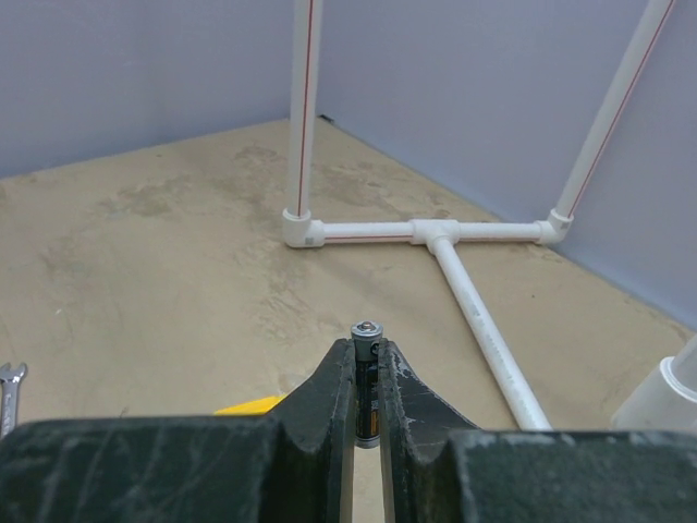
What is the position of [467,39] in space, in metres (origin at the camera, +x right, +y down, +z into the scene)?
(0.177, -0.328, 0.691)

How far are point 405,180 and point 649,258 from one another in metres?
0.377

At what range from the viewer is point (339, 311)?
52.2 centimetres

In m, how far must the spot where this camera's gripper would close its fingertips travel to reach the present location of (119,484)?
0.119

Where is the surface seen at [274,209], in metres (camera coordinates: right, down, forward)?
(-0.101, -0.072, 0.666)

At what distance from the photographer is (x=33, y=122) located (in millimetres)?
661

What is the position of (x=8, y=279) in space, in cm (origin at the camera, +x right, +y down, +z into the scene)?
(-35.1, 1.9, 50.4)

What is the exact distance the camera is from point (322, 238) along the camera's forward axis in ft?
1.948

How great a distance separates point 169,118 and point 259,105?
17.8 centimetres

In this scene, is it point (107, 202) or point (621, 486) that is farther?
point (107, 202)

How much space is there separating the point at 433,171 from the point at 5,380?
25.55 inches

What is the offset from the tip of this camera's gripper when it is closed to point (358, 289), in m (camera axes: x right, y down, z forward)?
(0.006, 0.004, 0.406)

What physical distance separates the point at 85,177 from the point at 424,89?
0.527m

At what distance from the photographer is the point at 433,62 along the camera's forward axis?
0.747 m

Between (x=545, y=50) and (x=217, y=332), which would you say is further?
(x=545, y=50)

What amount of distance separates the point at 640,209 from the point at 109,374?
2.083 ft

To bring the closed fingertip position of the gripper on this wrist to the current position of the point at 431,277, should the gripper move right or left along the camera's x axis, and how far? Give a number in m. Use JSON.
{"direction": "right", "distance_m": 0.098}

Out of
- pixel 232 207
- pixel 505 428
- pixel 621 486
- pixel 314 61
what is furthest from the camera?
pixel 232 207

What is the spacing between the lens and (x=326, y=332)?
1.619ft

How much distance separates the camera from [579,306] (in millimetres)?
577

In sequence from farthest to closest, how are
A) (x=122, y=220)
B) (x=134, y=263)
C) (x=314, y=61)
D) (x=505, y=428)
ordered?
(x=122, y=220) > (x=134, y=263) > (x=314, y=61) > (x=505, y=428)

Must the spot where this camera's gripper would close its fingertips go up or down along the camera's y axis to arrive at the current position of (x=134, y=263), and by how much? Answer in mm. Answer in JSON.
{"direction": "up", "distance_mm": 26}

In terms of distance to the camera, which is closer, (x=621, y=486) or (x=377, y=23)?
(x=621, y=486)

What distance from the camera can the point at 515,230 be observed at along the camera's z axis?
65.3cm

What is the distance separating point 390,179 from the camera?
78.0cm

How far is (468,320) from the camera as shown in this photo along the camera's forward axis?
20.15 inches

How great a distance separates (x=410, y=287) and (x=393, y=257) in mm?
57
